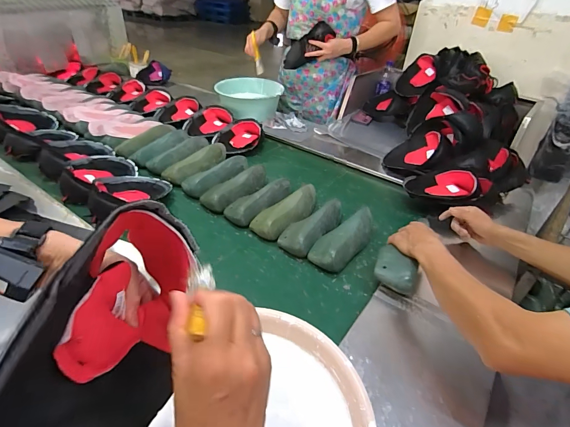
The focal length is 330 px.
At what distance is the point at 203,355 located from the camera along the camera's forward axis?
0.715 ft

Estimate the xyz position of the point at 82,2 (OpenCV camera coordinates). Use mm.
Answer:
(-1153, -1201, 1874)

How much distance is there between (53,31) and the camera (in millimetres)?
1760

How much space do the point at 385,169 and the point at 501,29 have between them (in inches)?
32.67

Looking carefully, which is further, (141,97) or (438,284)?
(141,97)

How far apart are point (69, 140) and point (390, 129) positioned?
1.31 metres

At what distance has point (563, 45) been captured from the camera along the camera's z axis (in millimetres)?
1300

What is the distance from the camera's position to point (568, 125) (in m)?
1.35

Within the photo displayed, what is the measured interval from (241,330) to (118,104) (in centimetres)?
153.5

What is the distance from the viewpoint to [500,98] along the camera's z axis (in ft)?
4.29

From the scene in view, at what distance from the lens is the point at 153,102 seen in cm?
163.0

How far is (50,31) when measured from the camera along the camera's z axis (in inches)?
68.88

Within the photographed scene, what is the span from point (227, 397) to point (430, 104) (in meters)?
1.34

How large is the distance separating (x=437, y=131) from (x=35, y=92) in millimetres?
1777

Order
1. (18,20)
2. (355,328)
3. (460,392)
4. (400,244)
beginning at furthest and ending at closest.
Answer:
(18,20), (400,244), (355,328), (460,392)

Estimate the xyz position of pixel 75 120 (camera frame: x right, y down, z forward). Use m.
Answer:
(-0.858, -0.380, 1.348)

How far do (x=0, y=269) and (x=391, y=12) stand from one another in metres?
1.52

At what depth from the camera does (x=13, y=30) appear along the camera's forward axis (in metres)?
1.65

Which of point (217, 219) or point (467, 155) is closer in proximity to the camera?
point (217, 219)

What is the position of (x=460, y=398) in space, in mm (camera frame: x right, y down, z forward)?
(285, 300, 535)

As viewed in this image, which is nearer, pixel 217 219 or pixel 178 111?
pixel 217 219

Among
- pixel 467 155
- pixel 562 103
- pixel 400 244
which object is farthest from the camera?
pixel 562 103

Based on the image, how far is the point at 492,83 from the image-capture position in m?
1.34
